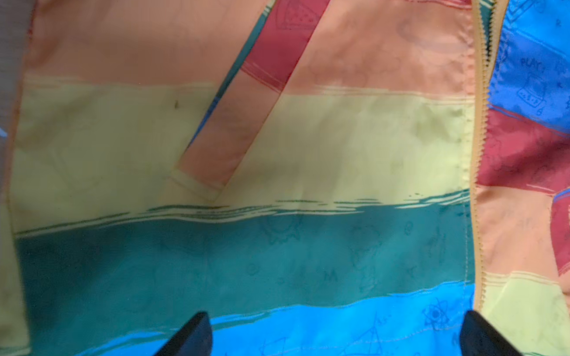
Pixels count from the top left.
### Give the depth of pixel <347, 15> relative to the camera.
14.8 cm

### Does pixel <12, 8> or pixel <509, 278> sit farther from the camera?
pixel <509, 278>

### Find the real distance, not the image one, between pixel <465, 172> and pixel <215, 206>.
14.8 cm

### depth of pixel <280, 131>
15.2 cm

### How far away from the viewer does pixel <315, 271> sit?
16.5 cm

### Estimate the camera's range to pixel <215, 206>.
15.4 cm

